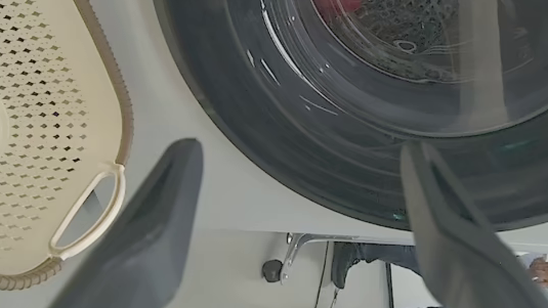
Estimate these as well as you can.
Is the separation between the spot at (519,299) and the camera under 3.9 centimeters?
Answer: no
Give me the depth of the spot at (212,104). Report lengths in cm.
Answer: 43.7
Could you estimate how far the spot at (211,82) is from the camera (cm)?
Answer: 43.0
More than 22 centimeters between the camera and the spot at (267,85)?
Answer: yes
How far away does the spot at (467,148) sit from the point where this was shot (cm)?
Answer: 44.2
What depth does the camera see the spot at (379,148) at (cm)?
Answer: 46.2
